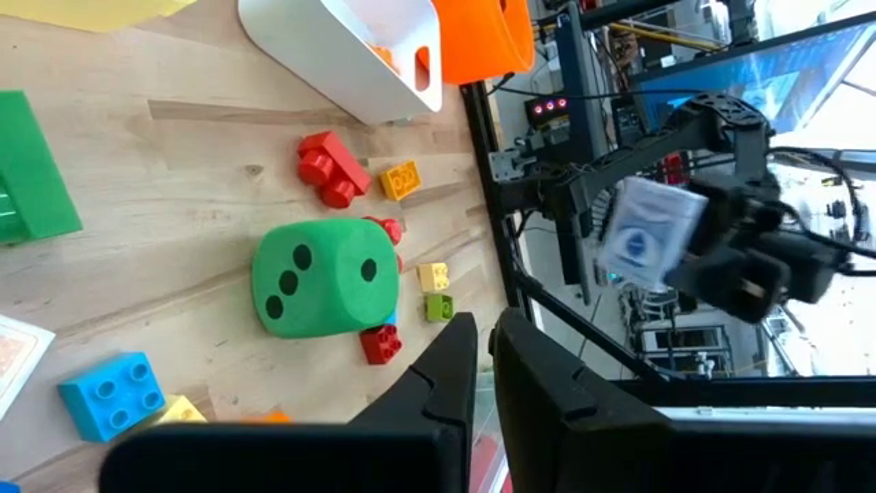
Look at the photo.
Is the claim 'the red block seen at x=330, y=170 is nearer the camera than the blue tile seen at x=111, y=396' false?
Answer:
yes
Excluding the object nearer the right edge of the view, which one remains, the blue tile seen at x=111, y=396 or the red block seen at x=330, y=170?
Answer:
the blue tile
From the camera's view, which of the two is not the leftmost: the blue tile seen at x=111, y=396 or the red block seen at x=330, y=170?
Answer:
the red block
